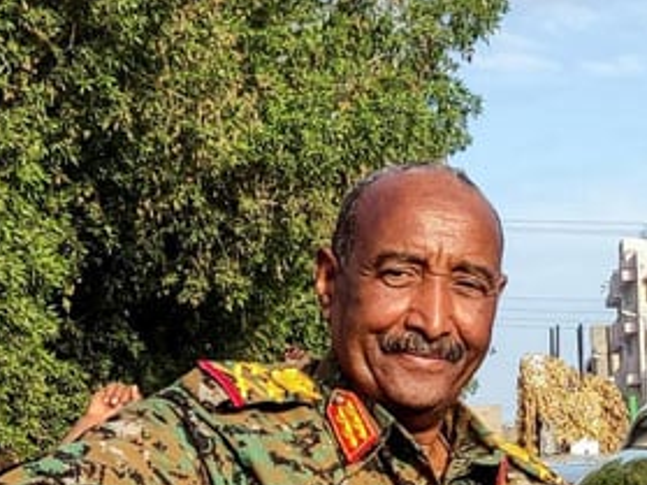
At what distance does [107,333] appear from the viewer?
17315mm

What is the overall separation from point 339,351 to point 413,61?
17663 mm

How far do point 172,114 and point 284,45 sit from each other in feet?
10.1

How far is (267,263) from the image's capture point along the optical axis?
651 inches

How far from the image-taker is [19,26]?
14.1 meters

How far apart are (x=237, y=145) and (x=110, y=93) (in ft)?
4.25

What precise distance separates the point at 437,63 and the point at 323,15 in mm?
1536

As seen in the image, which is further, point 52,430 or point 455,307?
point 52,430

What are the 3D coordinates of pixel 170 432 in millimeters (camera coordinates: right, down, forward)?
(-209, 261, 2274)

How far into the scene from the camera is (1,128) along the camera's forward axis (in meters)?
14.2

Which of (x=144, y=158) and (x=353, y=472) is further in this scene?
(x=144, y=158)

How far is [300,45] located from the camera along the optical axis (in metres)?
17.6

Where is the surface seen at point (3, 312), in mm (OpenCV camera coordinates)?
(-2743, 599, 14114)

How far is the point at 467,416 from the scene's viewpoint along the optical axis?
2614 mm

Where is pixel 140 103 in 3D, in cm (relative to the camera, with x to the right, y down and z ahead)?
(-161, -122, 1454)

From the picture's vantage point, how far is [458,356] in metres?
2.57

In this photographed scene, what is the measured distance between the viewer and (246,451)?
2338 mm

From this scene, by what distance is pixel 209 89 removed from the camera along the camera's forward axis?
14746mm

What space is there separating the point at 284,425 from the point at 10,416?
1217 cm

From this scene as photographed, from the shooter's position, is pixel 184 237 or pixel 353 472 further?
pixel 184 237

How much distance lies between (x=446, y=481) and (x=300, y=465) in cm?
25
